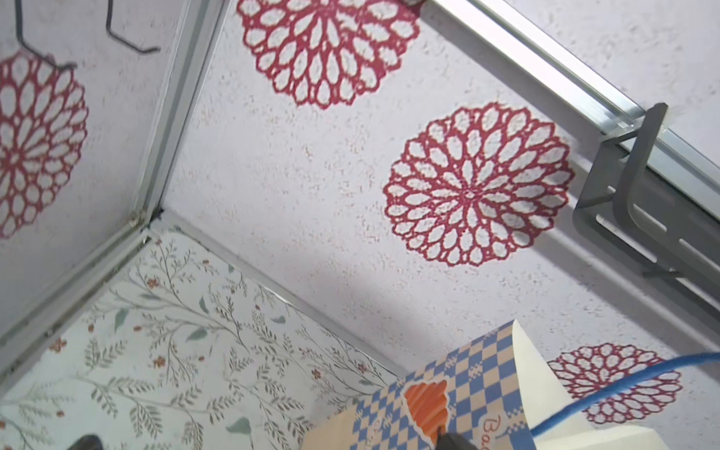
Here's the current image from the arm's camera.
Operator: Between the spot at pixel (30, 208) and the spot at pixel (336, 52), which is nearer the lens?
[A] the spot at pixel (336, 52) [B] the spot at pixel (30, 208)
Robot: B
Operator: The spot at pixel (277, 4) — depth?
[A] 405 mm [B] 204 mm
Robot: A
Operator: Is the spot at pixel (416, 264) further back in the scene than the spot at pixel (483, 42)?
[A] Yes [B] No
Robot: A
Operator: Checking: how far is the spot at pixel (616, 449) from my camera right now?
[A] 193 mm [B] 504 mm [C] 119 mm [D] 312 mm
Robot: D
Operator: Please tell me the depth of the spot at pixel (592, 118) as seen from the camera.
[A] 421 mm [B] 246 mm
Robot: A
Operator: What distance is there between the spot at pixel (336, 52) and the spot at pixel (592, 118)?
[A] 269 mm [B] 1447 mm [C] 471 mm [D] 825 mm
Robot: A
